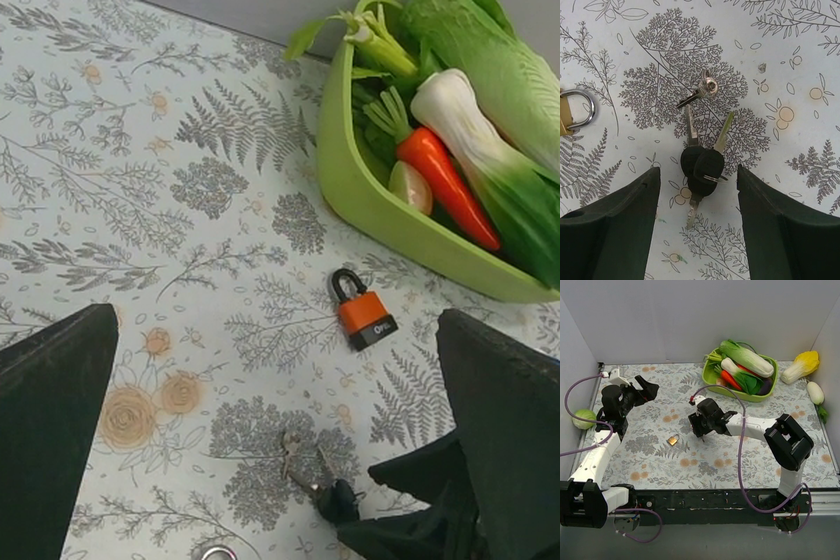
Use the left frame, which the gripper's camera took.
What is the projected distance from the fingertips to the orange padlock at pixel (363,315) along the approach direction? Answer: 178 millimeters or so.
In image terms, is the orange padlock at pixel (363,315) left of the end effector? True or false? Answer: false
